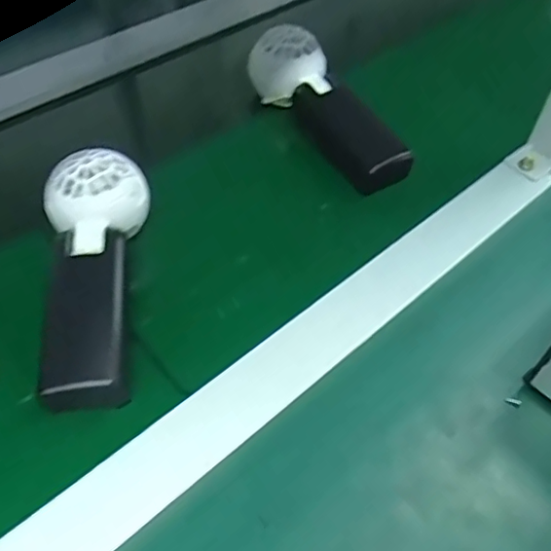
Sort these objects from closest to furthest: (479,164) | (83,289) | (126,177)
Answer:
(83,289), (126,177), (479,164)

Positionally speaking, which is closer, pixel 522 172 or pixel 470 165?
pixel 522 172

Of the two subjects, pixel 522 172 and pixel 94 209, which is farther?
pixel 522 172

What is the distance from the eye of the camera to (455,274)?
0.37m

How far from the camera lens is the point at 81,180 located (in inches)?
14.35

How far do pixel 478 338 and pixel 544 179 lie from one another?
0.571 ft

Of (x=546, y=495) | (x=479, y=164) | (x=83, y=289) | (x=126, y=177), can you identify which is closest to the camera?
(x=546, y=495)

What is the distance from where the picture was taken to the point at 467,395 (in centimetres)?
33.4

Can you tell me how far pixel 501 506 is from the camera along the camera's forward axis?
0.30 meters

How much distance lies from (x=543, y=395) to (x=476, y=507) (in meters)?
0.08

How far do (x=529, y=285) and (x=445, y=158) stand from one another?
0.76 meters

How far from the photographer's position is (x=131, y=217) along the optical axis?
378 millimetres

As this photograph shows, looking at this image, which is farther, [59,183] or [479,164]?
[479,164]

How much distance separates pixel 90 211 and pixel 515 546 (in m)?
0.30

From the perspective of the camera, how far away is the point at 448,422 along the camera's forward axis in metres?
0.33

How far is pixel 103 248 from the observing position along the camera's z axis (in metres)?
0.35

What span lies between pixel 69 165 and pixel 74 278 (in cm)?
7.5

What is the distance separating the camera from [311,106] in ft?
1.55

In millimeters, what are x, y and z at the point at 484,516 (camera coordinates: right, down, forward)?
(108, 125, 305)

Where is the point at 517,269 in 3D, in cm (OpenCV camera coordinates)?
(16.6, -0.4, 40.3)

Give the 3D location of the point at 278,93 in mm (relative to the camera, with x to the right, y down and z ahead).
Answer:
(3, -152, 491)

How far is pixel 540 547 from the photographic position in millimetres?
294

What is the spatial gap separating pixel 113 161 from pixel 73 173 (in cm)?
2.6
